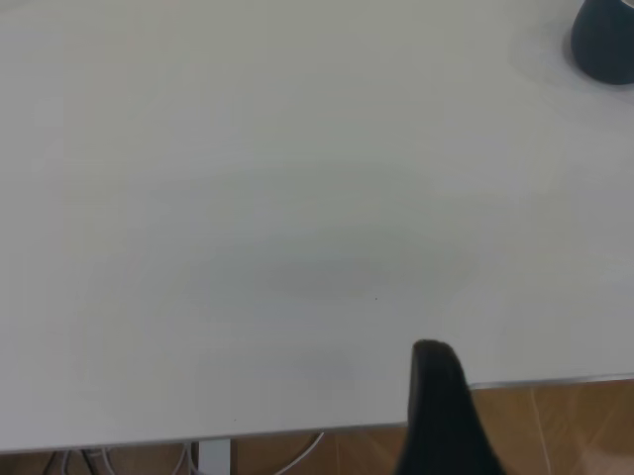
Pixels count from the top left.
- estimated 3D distance, the spot at pixel (394, 199) to the spot at pixel (533, 137): 14.4cm
- 3D distance between the spot at pixel (246, 340) and the spot at pixel (230, 14): 34.7cm
- more distant of the spot at pixel (394, 199) / the spot at pixel (356, 416): the spot at pixel (394, 199)
- the spot at pixel (230, 14) camera depth: 62.3cm
- depth at the spot at pixel (533, 137): 55.6cm
- the spot at pixel (246, 340) depth: 47.2cm
